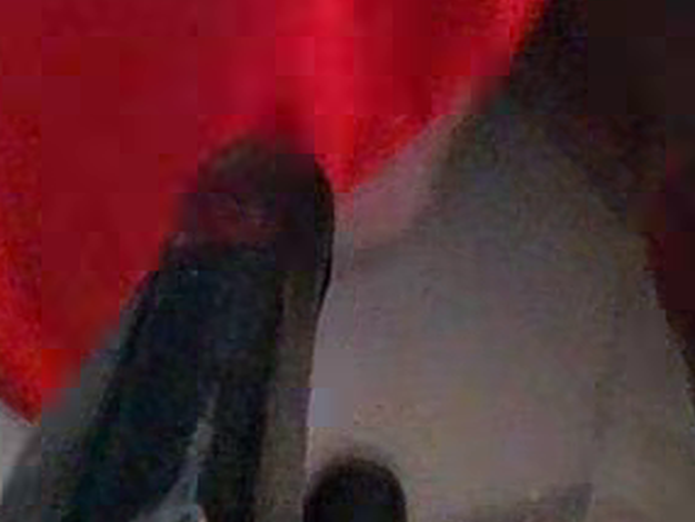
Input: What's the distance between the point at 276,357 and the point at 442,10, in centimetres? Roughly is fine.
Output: Best guess: 19 centimetres.
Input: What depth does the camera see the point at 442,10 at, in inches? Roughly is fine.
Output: The camera is 10 inches from the point at 442,10.
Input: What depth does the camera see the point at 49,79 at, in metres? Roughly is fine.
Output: The depth is 0.30 metres.
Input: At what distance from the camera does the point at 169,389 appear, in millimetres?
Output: That's 63 millimetres.
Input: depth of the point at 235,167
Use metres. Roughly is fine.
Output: It's 0.08 metres away.
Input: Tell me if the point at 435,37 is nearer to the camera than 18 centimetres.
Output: Nope.
